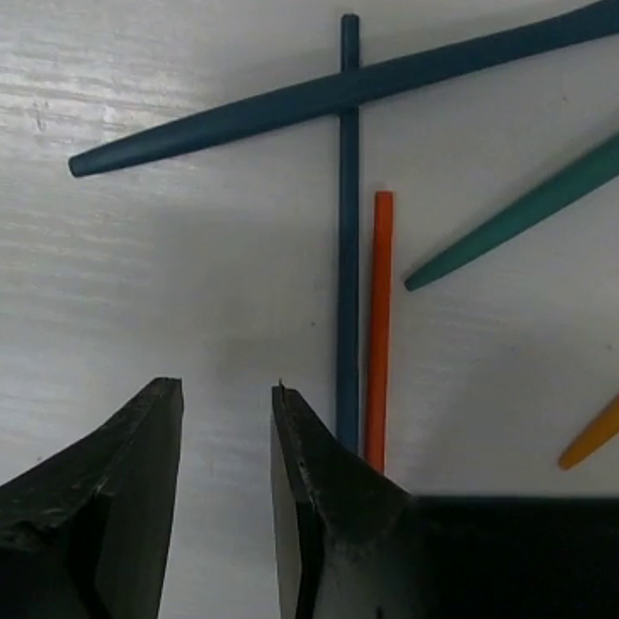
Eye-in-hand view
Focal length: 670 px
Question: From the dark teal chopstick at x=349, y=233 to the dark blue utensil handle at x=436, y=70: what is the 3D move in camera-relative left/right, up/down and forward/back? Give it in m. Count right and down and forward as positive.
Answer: (+0.018, -0.036, -0.013)

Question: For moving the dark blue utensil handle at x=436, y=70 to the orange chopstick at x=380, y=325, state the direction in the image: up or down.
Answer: down

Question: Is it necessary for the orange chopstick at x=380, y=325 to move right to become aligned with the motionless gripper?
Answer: No

